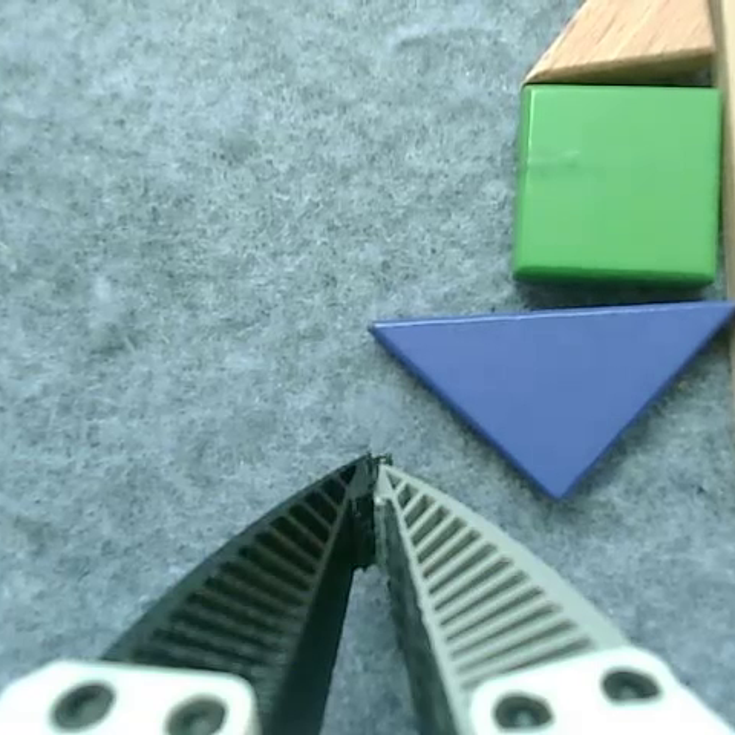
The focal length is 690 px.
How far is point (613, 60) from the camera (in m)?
0.12
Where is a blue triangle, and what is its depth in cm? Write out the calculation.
Location: (548, 383)
Opposite edges: (553, 312), (564, 495)
Apparent span = √((564 − 553)² + (495 − 312)²) = 183 px
True span ≈ 3.1 cm
Distance = focal length × true span / apparent span = 690 × 3.1 / 183 = 11.7 cm
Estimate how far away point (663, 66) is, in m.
0.12
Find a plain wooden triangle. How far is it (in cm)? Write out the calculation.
Location: (630, 42)
Opposite edges: (555, 41), (712, 41)
Apparent span = 712 − 555 = 157 px
True span ≈ 2.6 cm
Distance = focal length × true span / apparent span = 690 × 2.6 / 157 = 11.4 cm
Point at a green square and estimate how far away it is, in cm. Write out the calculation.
Location: (619, 161)
Opposite edges: (520, 179), (718, 187)
Apparent span = √((718 − 520)² + (187 − 179)²) = 198 px
True span ≈ 3.3 cm
Distance = focal length × true span / apparent span = 690 × 3.3 / 198 = 11.5 cm
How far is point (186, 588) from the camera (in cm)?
9.2
